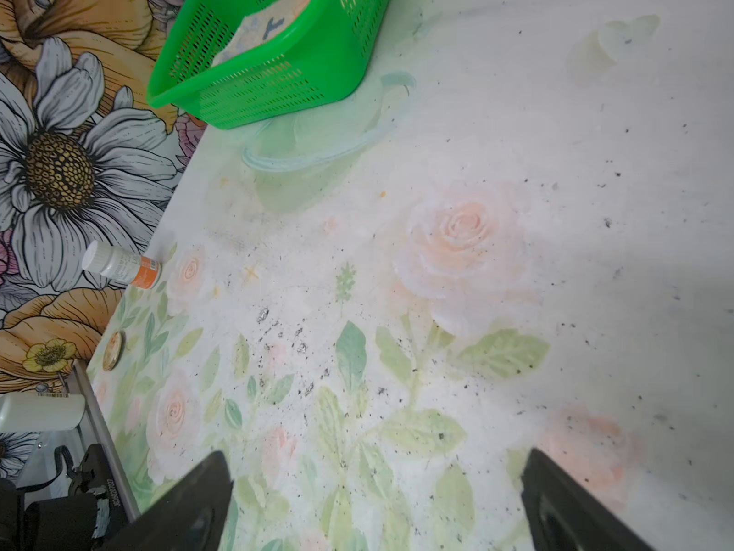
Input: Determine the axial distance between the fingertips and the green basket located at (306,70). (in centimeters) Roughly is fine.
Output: About 31cm.
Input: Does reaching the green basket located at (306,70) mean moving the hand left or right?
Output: Left.
